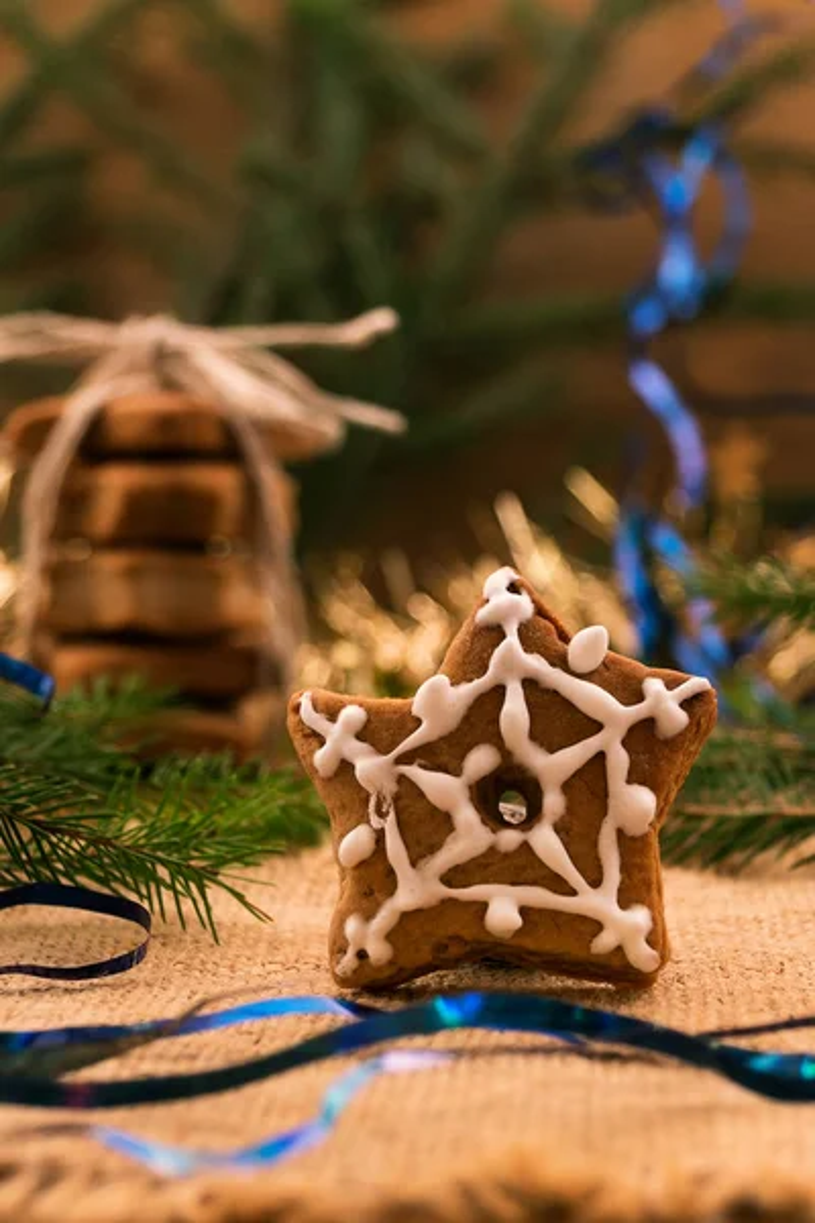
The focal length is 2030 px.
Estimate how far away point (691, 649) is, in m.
0.546
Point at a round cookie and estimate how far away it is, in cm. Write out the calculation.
Pixel: (166, 504)
Opposite edges: (60, 506), (294, 500)
Span in pixels = √((294 − 60)² + (506 − 500)²) = 234 px
True span ≈ 5.7 cm
Depth = focal length × true span ÷ span in pixels = 2030 × 5.7 ÷ 234 = 49.4 cm
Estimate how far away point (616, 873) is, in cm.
31.2
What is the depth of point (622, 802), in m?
0.313
